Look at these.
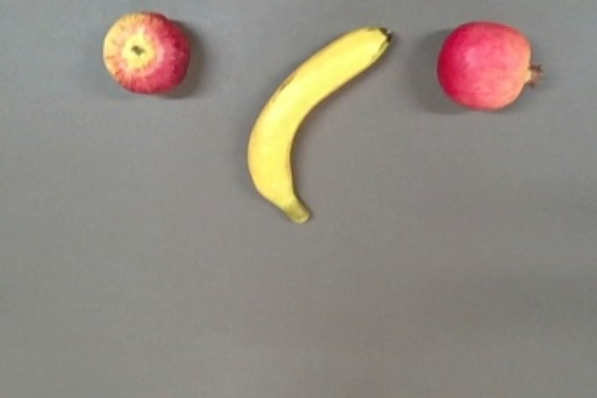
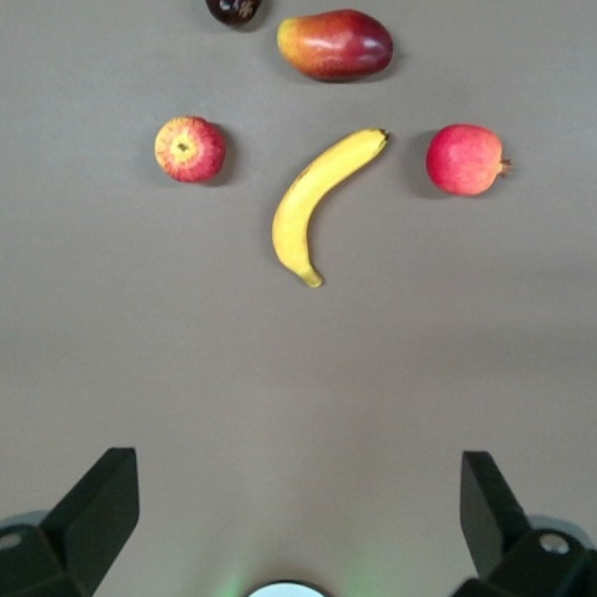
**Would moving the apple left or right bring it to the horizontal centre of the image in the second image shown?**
right

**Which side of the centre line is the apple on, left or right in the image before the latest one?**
left

